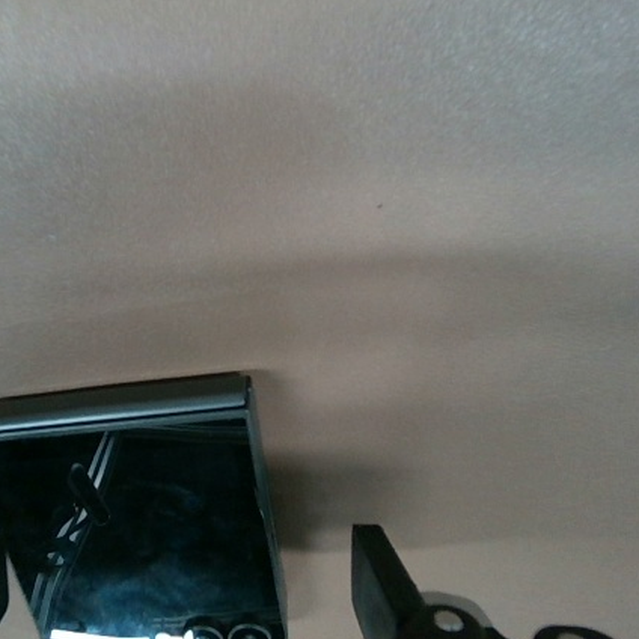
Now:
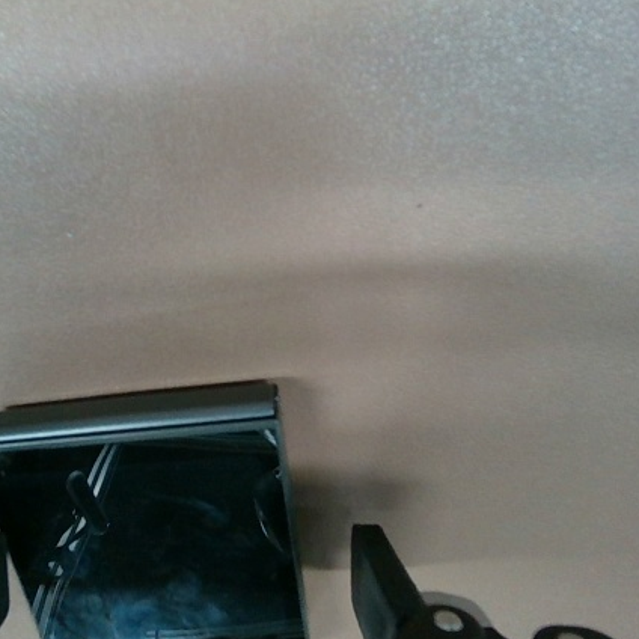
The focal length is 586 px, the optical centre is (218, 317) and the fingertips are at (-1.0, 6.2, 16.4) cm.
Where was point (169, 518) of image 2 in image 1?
[149, 503]
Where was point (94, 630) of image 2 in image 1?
[82, 610]
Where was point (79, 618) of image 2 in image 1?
[67, 598]
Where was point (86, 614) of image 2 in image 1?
[74, 594]
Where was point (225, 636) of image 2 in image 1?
[206, 615]
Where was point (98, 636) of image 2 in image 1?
[86, 616]
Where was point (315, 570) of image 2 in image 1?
[292, 552]
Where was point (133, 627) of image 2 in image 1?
[119, 606]
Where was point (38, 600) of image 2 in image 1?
[38, 588]
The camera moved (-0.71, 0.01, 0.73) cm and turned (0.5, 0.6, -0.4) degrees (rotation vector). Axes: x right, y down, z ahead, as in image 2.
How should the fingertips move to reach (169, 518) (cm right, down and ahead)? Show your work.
Match in image 1: (149, 503)
Lens distortion: small
Without the rotation = (149, 503) rotated by (-0.5, -0.6, 0.4) degrees = (141, 508)
Parallax in x = 141 - 169 = -28 px
Pixels from centre = 141 - 218 = -77 px
Depth = (focal length × move right - pixels from centre × move ahead) / parallax = (586 × (-0.71) - (-77) × 0.73) / (-28) = (-416.06 - (-56.21)) / (-28) = -359.85 / (-28) = 12.9 cm
Right of the camera = (x - centre x) × depth / focal length = (169 - 218) × 12.9 / 586 = -1.1 cm
Down from the camera = (y - centre y) × depth / focal length = (518 - 317) × 12.9 / 586 = 4.4 cm
From the fingertips = (right, down, depth) - fingertips = (-1.1, 4.4, 12.9) - (-1.0, 6.2, 16.4) = (-0.1, -1.8, -3.5) cm
Between the fingers? no
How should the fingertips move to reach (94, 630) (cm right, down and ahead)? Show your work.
Match in image 1: (82, 610)
Lens distortion: small
Without the rotation = (82, 610) rotated by (-0.5, -0.6, 0.4) degrees = (73, 616)
Parallax in x = 73 - 94 = -21 px
Pixels from centre = 73 - 218 = -145 px
Depth = (focal length × move right - pixels from centre × move ahead) / parallax = (586 × (-0.71) - (-145) × 0.73) / (-21) = (-416.06 - (-105.85)) / (-21) = -310.21 / (-21) = 14.8 cm
Right of the camera = (x - centre x) × depth / focal length = (94 - 218) × 14.8 / 586 = -3.1 cm
Down from the camera = (y - centre y) × depth / focal length = (630 - 317) × 14.8 / 586 = 7.9 cm
From the fingertips = (right, down, depth) - fingertips = (-3.1, 7.9, 14.8) - (-1.0, 6.2, 16.4) = (-2.1, 1.7, -1.6) cm
Between the fingers? maybe
